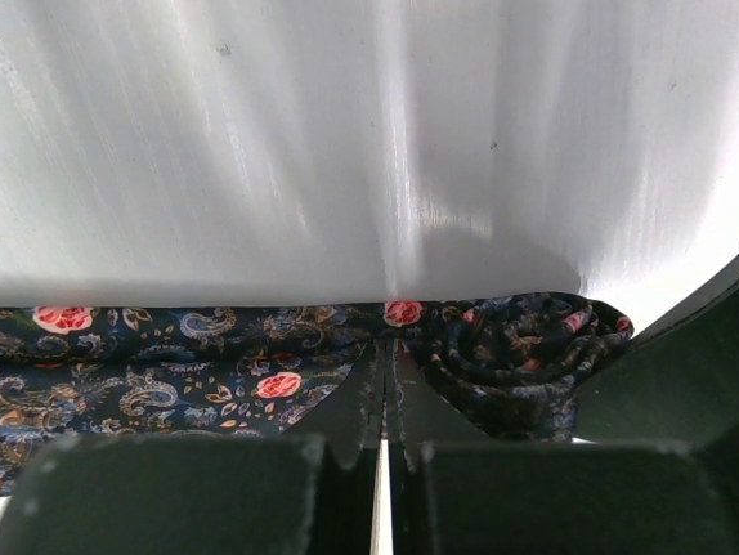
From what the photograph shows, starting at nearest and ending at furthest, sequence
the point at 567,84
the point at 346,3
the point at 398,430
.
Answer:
1. the point at 398,430
2. the point at 346,3
3. the point at 567,84

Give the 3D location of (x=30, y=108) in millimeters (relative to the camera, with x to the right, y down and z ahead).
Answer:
(-66, -33, 101)

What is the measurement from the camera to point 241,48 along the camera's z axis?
0.105m

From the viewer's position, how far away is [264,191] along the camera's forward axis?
4.79 inches

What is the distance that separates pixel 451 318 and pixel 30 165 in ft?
0.346

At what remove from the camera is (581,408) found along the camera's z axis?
5.54 inches

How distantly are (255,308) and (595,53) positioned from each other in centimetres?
10.7

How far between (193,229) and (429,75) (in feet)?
0.218

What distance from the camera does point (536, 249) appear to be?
152 millimetres

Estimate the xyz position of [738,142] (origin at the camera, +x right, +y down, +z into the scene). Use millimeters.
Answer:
(114, -42, 151)

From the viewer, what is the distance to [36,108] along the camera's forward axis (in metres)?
0.102

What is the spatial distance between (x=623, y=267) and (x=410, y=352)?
0.272 feet

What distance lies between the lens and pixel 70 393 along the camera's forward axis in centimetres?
11.7

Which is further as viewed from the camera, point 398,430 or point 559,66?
point 559,66

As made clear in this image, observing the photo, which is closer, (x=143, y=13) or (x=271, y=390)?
(x=143, y=13)

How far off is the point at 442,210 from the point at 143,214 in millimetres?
74

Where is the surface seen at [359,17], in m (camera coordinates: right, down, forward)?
(-0.002, -0.055, 0.108)

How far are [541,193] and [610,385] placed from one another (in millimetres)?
57

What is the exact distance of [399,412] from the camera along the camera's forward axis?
92 millimetres

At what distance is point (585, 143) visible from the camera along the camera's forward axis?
0.138 m

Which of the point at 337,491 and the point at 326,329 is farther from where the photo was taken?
the point at 326,329

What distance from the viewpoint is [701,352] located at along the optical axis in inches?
4.55

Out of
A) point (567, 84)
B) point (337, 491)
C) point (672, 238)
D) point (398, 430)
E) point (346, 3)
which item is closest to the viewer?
point (337, 491)
